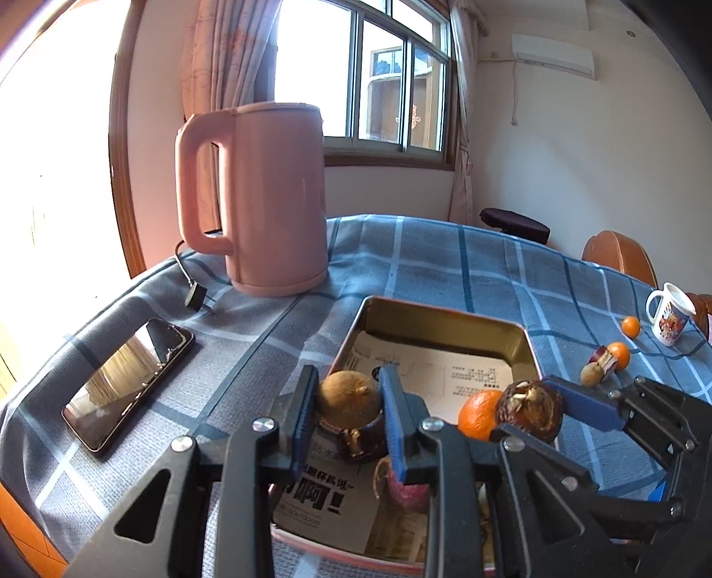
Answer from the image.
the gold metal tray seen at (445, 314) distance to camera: 22.4 centimeters.
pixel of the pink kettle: (263, 200)
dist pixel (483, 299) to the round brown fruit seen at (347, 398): 28.9 centimeters.
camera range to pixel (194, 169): 22.1 centimeters.
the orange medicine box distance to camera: Not in frame.
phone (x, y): (129, 383)
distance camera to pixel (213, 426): 15.6 centimeters.
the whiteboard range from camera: Not in this picture.
